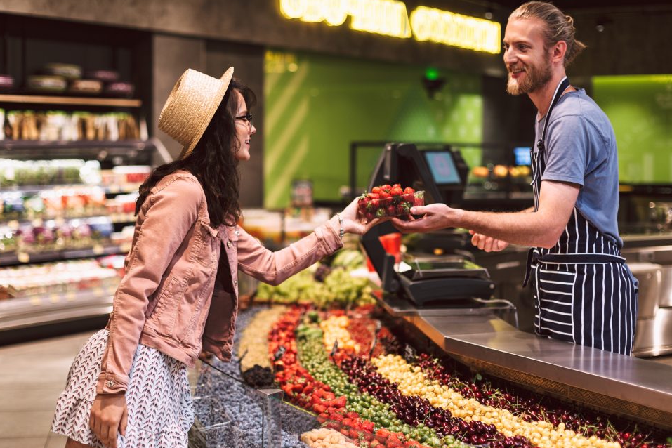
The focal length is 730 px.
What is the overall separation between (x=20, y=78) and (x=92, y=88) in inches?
28.6

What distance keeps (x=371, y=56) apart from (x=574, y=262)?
873 centimetres

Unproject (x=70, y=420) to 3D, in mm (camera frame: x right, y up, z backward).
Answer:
(-753, -557, -2086)

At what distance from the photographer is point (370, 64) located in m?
11.7

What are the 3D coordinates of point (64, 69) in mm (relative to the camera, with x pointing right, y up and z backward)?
(-2708, 1543, -7320)

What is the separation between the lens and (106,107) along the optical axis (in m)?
8.05

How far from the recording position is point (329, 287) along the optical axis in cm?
522

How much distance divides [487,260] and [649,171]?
924 centimetres

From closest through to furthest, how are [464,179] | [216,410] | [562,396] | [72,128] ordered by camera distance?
[562,396] < [216,410] < [464,179] < [72,128]

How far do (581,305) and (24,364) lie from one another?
4630 millimetres

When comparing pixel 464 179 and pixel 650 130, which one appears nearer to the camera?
pixel 464 179

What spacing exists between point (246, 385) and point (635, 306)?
152cm

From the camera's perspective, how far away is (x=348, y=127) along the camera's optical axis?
1165 cm

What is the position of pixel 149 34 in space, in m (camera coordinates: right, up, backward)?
(-2.06, 2.10, -8.10)

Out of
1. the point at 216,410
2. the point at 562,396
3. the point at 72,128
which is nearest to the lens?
the point at 562,396

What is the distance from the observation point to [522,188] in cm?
1234

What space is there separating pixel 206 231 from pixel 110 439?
0.63m

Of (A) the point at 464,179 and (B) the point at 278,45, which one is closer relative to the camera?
(A) the point at 464,179

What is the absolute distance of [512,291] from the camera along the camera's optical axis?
5.89 m

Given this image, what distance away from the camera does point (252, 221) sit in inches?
297

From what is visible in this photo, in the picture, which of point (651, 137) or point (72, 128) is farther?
point (651, 137)

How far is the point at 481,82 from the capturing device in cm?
1359

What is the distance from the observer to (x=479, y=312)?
3331 millimetres
